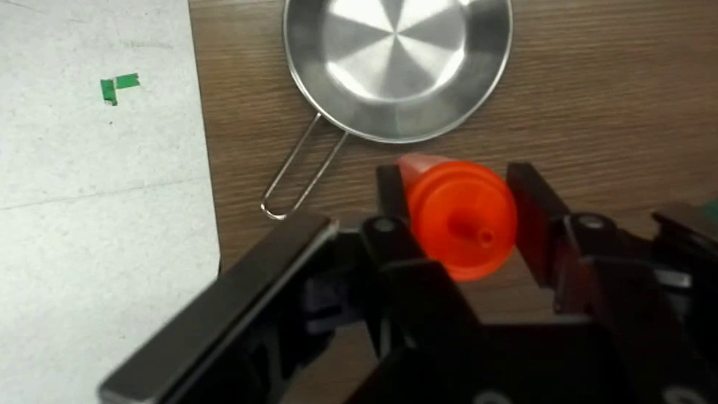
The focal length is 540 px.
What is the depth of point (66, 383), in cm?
106.1
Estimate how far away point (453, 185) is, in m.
0.158
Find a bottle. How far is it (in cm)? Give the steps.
Location: (461, 202)
Edges: (451, 160), (476, 279)
Apparent size = sqrt((476 - 451)**2 + (279 - 160)**2) = 122 px
Real size ~ 3.6 cm
Depth = focal length * real size / apparent size = 540 * 3.6 / 122 = 15.9 cm
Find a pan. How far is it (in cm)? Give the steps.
Location: (396, 32)
Edges: (287, 59), (496, 84)
Apparent size = sqrt((496 - 287)**2 + (84 - 59)**2) = 210 px
Real size ~ 12.7 cm
Depth = focal length * real size / apparent size = 540 * 12.7 / 210 = 32.7 cm
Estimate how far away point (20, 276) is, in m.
1.025
